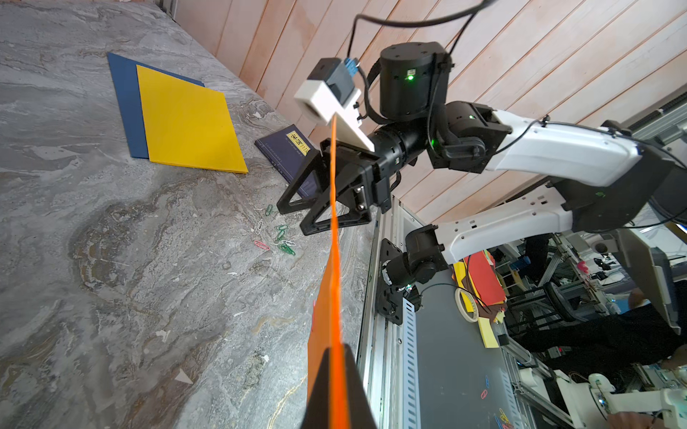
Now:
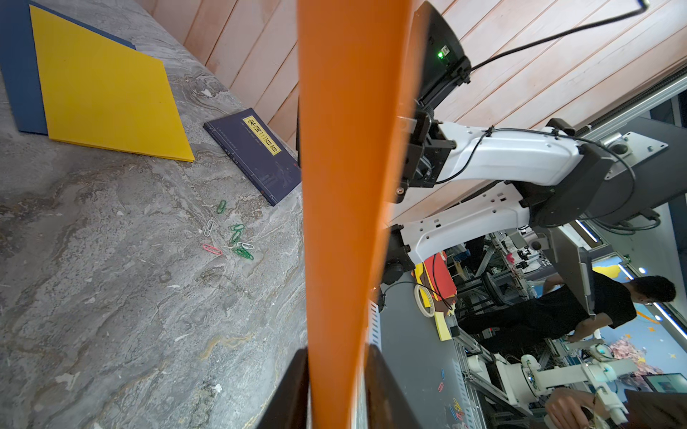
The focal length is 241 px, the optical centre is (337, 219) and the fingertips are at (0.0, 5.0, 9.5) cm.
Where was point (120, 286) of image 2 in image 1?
[195, 271]
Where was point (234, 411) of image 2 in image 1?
[279, 379]
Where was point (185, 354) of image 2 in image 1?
[241, 327]
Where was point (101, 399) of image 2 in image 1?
[184, 352]
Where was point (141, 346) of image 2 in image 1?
[210, 317]
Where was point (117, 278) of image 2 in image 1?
[193, 264]
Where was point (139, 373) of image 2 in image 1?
[208, 337]
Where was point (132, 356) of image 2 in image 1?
[204, 323]
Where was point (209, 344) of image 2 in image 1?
[259, 322]
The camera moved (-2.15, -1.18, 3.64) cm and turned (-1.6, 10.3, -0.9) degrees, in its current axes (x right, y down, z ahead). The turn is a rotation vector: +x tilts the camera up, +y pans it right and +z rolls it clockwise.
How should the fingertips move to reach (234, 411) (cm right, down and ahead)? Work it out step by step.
In image 1: (279, 379)
Lens distortion: small
With the camera's turn undone = (279, 379) rotated by (1.6, -10.3, 0.9) degrees = (229, 378)
Disparity in y = 378 − 411 = -33 px
Pixels from centre = 378 − 219 = 159 px
Depth = (focal length × move down − pixels from centre × move ahead) / disparity = (241 × (-1.18) − 159 × 3.64) / (-33) = (-284.38 − 578.76) / (-33) = -863.14 / (-33) = 26.2 cm
Right of the camera ≈ -11.2 cm
Down from the camera ≈ 19.6 cm
Offset = (right, down, depth) − fingertips = (-11.2, 19.6, 26.2) − (0.0, 5.0, 9.5) = (-11.2, 14.6, 16.7) cm
Between the fingers? no
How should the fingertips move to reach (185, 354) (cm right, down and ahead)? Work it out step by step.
In image 1: (241, 327)
Lens distortion: small
With the camera's turn undone = (241, 327) rotated by (1.6, -10.3, 0.9) degrees = (186, 327)
Disparity in y = 327 − 354 = -27 px
Pixels from centre = 327 − 219 = 108 px
Depth = (focal length × move down − pixels from centre × move ahead) / disparity = (241 × (-1.18) − 108 × 3.64) / (-27) = (-284.38 − 393.12) / (-27) = -677.5 / (-27) = 25.1 cm
Right of the camera ≈ -15.8 cm
Down from the camera ≈ 13.2 cm
Offset = (right, down, depth) − fingertips = (-15.8, 13.2, 25.1) − (0.0, 5.0, 9.5) = (-15.8, 8.2, 15.6) cm
Between the fingers? no
